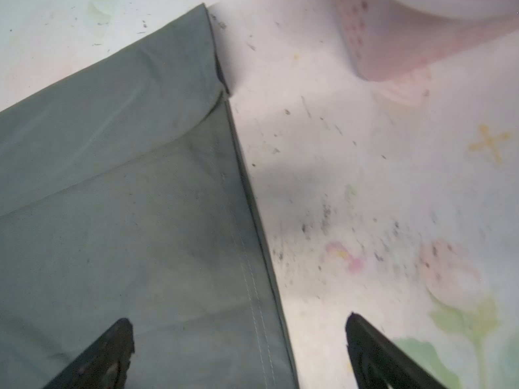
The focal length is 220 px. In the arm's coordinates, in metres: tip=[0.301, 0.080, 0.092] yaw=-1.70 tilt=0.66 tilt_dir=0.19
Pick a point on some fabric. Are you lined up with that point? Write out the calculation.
Fabric: at (84, 220)
Going straight down, the gripper lands at: (257, 286)
Gap right in the image: about -0.159 m
Gap up in the image: about 0.050 m
Image right, in the arm's axes = (cos(yaw), sin(yaw)) = (cos(-1.70), sin(-1.70)) = (-0.129, -0.992)
Image up, in the arm's axes = (-sin(yaw), cos(yaw)) = (0.992, -0.129)
Move = gap right * image right + gap up * image up = -0.159 * (-0.129, -0.992) + 0.050 * (0.992, -0.129) = (0.070, 0.151) m
Target = tip + move = (0.301, 0.080) + (0.070, 0.151) = (0.371, 0.231) m
Length of the move = sqrt(0.070^2 + 0.151^2) = 0.166 m
Lined up (within 0.02 m)? 0.166 >= 0.02, so no
